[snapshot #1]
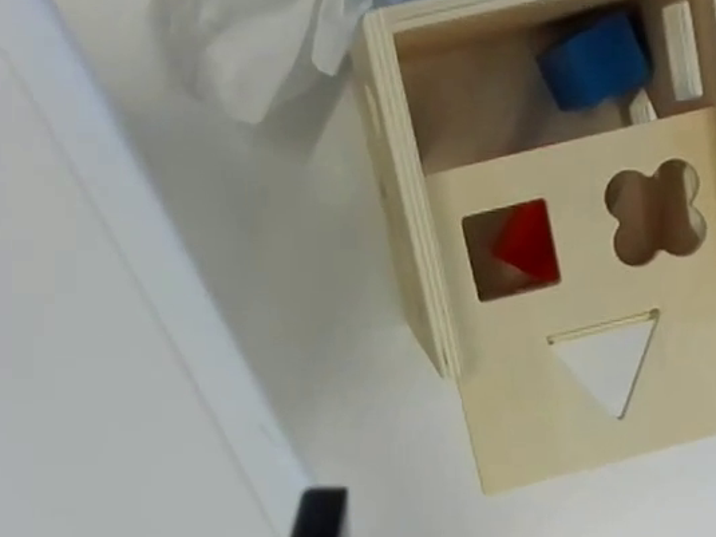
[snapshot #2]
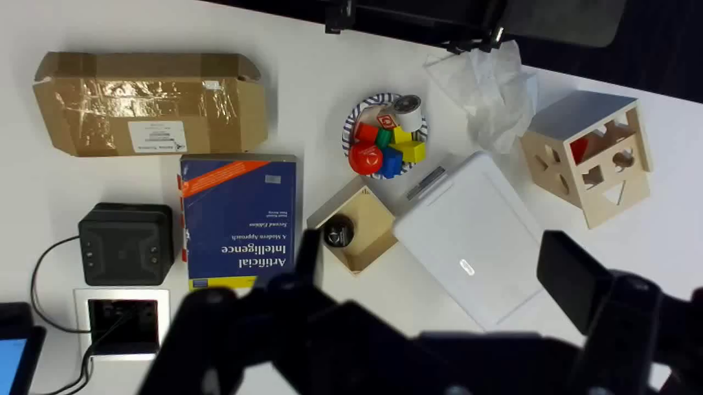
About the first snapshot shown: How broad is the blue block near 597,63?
around 3.4 cm
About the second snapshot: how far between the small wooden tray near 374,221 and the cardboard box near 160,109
around 41.5 cm
